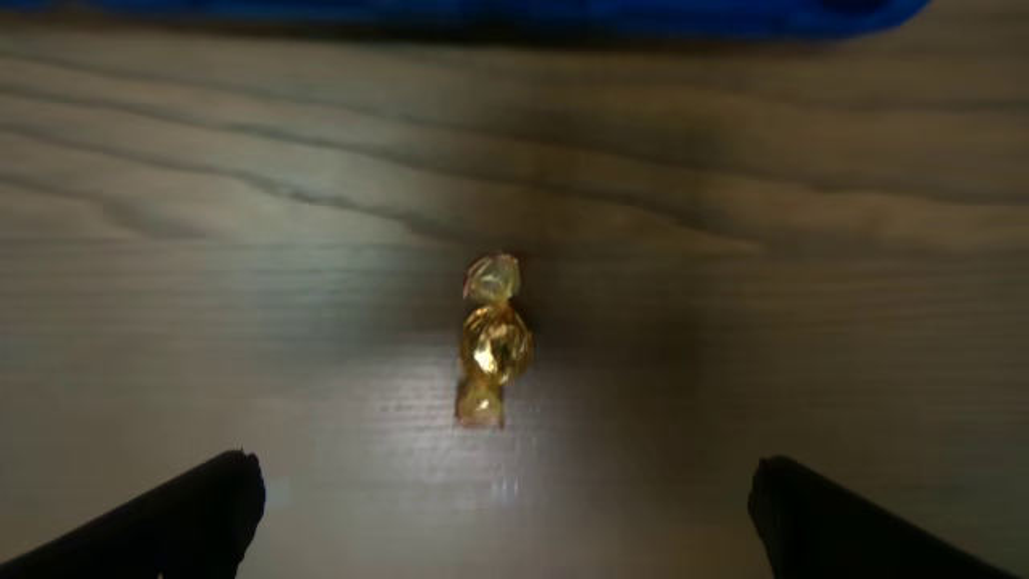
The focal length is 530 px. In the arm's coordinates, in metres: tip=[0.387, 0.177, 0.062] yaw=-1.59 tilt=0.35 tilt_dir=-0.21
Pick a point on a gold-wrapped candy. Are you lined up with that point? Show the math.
Gold-wrapped candy: pixel (494, 341)
Where the gripper would land: (501, 366)
Error right in the picture: about -0.002 m
Error up in the picture: about 0.007 m
Picture right, in the arm's axes = (cos(yaw), sin(yaw)) = (cos(-1.59), sin(-1.59)) = (-0.019, -1.000)
Picture up, in the arm's axes = (-sin(yaw), cos(yaw)) = (1.000, -0.019)
Move = error right * picture right + error up * picture up = -0.002 * (-0.019, -1.000) + 0.007 * (1.000, -0.019) = (0.007, 0.002) m
Target = tip + move = (0.387, 0.177) + (0.007, 0.002) = (0.394, 0.179) m
Distance to move = sqrt(0.007^2 + 0.002^2) = 0.007 m
Lined up (within 0.02 m)? 0.007 < 0.02, so yes
